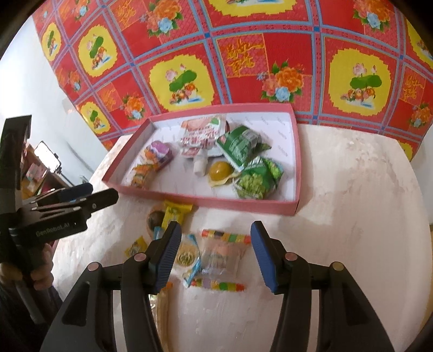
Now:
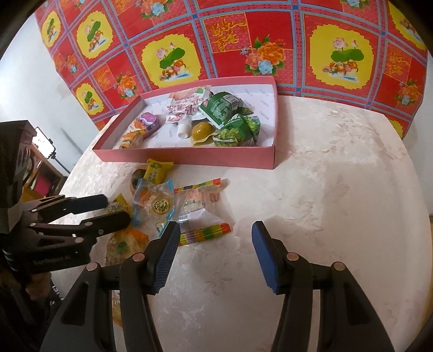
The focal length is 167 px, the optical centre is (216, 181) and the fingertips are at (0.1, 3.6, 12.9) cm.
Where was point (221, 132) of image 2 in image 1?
[242, 177]
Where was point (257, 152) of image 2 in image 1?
[281, 205]
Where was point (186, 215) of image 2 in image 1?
[211, 267]
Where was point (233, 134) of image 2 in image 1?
[258, 186]
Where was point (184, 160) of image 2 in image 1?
[204, 205]
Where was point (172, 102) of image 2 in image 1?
[186, 133]
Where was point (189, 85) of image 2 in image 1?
[202, 110]
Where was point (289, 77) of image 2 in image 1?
[306, 104]
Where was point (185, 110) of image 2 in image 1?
[200, 144]
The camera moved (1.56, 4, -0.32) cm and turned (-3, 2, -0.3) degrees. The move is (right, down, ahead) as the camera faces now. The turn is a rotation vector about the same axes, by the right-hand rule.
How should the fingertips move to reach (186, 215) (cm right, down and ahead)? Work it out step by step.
Match in image 1: (211, 267)
Lens distortion: too large to triangulate
Estimated depth ≈ 13.0 cm
Right of the camera ≈ -2.5 cm
Down from the camera ≈ 2.7 cm
From the fingertips = (right, down, depth) - fingertips = (-2.5, 2.7, 13.0) - (0.1, 3.6, 12.9) = (-2.6, -0.9, 0.1) cm
Would the fingertips close on that exact spot? maybe
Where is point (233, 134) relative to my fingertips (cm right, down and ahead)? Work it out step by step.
Match in image 1: (258, 186)
Lens distortion: small
Corrected for the turn = (258, 186) rotated by (3, -2, 0.3) degrees = (252, 177)
Disparity in y = 177 - 134 = 43 px
Pixels from centre = 177 - 181 = -4 px
Depth = (focal length * move down - pixels from centre * move ahead) / disparity = (167 * 4 - (-4) * (-0.32)) / 43 = (668 - 1.28) / 43 = 666.72 / 43 = 15.5 cm
Right of the camera = (x - centre x) * depth / focal length = (233 - 216) * 15.5 / 167 = 1.6 cm
Down from the camera = (y - centre y) * depth / focal length = (134 - 181) * 15.5 / 167 = -4.4 cm
From the fingertips = (right, down, depth) - fingertips = (1.6, -4.4, 15.5) - (0.1, 3.6, 12.9) = (1.5, -8.0, 2.6) cm
Would the fingertips close on that exact spot? no
